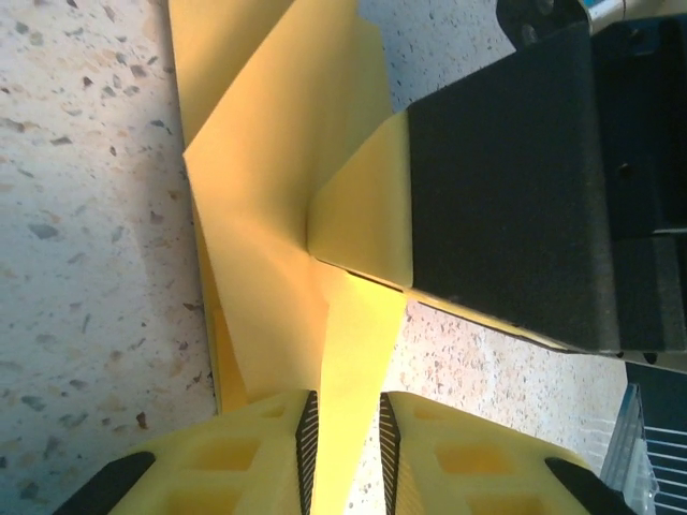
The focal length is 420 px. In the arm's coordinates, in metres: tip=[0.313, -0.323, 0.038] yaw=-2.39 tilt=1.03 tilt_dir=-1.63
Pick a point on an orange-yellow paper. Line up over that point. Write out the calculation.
Orange-yellow paper: pixel (308, 326)
Going straight down, the gripper lands at: (269, 396)
Gap right in the image ≈ 0.011 m
Gap up in the image ≈ 0.018 m
Image right, in the arm's axes = (cos(yaw), sin(yaw)) = (cos(-2.39), sin(-2.39)) = (-0.731, -0.683)
Image up, in the arm's axes = (-sin(yaw), cos(yaw)) = (0.683, -0.731)
Move = gap right × image right + gap up × image up = 0.011 × (-0.731, -0.683) + 0.018 × (0.683, -0.731) = (0.004, -0.021) m
Target = tip + move = (0.313, -0.323) + (0.004, -0.021) = (0.317, -0.344) m
Distance to move = √(0.004² + (-0.021)²) = 0.021 m
Lined up to begin with (within 0.02 m)? 0.021 ≥ 0.02, so no
